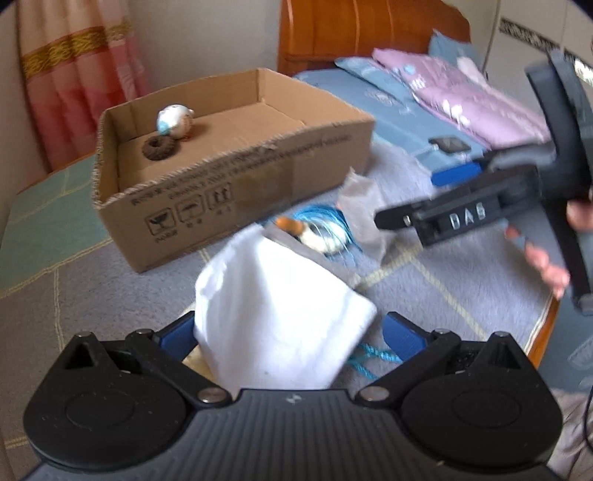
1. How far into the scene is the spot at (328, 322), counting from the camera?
Depth: 0.151 metres.
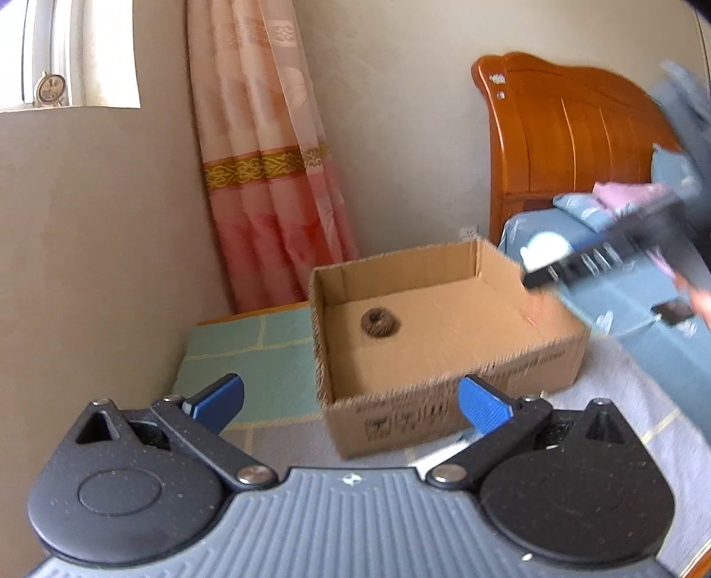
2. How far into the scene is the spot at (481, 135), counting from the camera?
Depth: 1.098 metres.
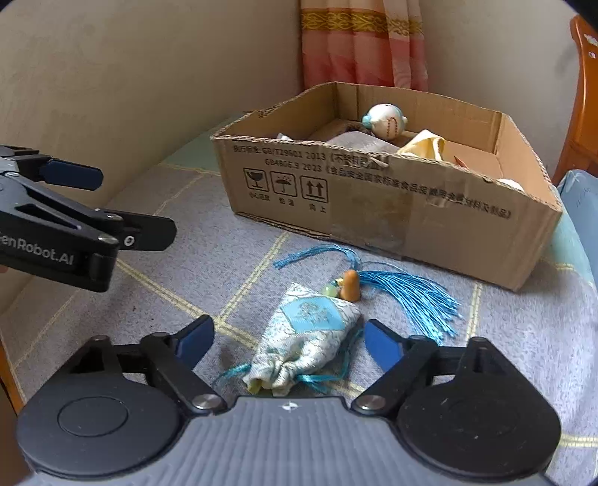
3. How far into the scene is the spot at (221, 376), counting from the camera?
Depth: 0.147 metres.
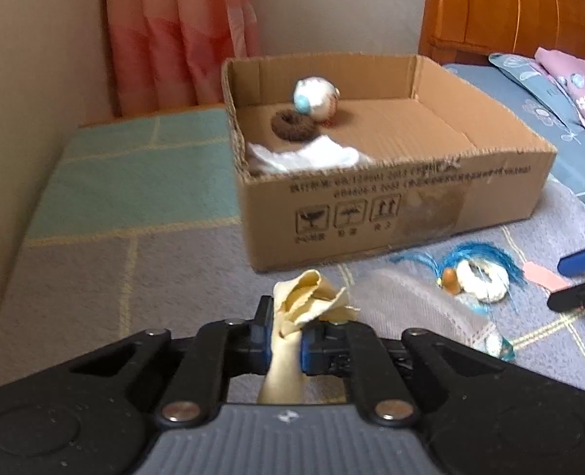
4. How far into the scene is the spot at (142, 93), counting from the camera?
Depth: 0.653 metres.
